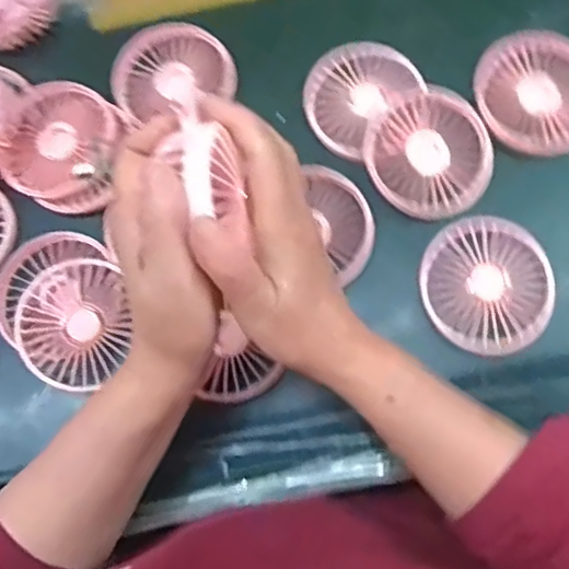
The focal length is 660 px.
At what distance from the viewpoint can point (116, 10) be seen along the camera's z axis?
530 millimetres

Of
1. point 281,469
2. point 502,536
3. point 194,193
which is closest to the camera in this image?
point 194,193

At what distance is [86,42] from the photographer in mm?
544

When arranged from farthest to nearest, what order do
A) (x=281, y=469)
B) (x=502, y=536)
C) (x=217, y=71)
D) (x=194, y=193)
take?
(x=217, y=71) → (x=281, y=469) → (x=502, y=536) → (x=194, y=193)

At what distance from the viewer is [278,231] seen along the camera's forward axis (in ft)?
1.12

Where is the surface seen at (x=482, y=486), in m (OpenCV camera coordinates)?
(0.106, 0.107, 0.354)

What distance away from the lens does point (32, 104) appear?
19.81 inches

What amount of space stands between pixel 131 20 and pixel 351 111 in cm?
20.2

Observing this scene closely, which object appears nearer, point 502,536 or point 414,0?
point 502,536

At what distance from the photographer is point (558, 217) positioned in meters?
0.47

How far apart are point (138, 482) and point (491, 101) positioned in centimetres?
35.0

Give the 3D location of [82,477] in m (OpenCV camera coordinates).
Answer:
(-0.108, 0.103, 0.375)

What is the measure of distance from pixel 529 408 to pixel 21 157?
401 millimetres

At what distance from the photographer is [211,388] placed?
1.478 ft

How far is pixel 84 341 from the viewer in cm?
46.0

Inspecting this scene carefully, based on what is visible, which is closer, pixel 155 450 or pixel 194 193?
pixel 194 193

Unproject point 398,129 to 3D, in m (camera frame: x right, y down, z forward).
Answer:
(0.083, -0.112, 0.465)

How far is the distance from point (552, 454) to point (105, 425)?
24.2 centimetres

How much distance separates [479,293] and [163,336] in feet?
0.71

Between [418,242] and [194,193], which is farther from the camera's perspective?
[418,242]

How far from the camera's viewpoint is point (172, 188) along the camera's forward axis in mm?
319

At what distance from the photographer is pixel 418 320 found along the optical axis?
17.46 inches

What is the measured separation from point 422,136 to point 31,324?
0.980 ft
